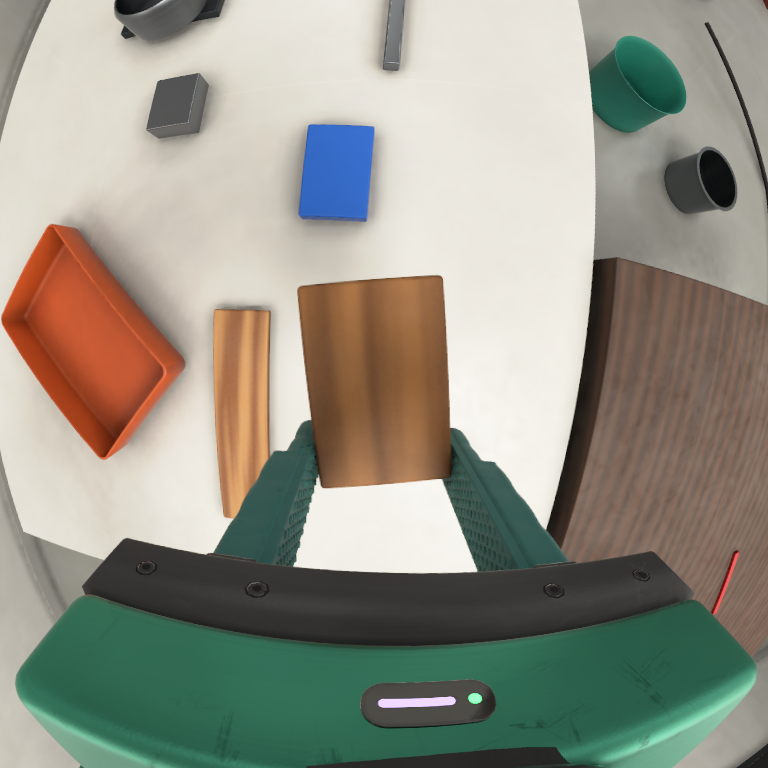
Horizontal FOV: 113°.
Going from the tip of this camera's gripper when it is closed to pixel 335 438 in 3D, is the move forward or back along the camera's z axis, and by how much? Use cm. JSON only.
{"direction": "back", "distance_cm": 4.1}

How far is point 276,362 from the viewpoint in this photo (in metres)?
0.355

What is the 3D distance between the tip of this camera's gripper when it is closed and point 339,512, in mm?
217

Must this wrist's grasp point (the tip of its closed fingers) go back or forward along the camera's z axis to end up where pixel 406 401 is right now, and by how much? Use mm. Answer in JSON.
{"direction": "back", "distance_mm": 43}

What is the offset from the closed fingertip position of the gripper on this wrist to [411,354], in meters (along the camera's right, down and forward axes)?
(0.013, -0.045, -0.047)

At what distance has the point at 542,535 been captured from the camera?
10.4 centimetres

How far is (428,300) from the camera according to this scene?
0.154 metres

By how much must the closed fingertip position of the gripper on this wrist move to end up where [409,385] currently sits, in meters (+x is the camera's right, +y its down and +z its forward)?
(0.012, -0.032, -0.044)

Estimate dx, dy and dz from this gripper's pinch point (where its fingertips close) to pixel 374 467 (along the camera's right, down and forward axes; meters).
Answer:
(-0.003, 0.004, -0.037)

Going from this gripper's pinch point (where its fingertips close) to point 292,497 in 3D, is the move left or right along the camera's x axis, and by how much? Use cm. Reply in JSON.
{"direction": "left", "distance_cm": 2.8}

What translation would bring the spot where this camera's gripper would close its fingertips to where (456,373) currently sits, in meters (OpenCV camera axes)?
(0.070, -0.043, 0.157)

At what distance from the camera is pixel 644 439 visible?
1.204ft

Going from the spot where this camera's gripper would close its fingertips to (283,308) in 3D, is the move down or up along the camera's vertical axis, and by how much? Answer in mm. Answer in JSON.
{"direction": "up", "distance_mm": 102}

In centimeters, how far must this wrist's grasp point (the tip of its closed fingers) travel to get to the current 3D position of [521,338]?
21.7

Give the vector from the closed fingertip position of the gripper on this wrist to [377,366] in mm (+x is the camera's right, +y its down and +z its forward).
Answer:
(-1, -40, -47)

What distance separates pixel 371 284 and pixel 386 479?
0.277 feet

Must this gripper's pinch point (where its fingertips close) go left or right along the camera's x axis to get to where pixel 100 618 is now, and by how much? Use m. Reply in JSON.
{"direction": "left", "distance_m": 0.047}

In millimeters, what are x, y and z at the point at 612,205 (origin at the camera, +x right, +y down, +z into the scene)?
(715, -558, 981)

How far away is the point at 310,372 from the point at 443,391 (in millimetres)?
56

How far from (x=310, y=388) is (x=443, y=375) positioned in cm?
5.6
